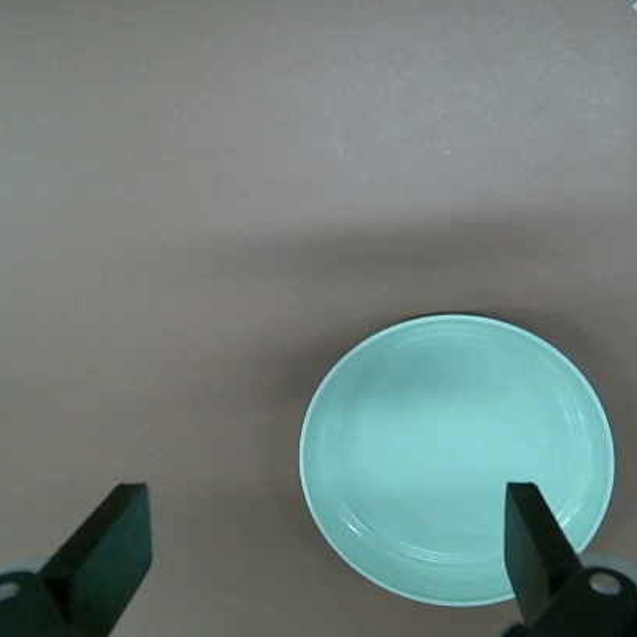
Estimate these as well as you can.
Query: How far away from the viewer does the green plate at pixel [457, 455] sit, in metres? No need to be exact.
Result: 0.40
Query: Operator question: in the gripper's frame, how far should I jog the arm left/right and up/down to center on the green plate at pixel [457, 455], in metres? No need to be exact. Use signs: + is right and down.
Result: [+0.07, +0.08]
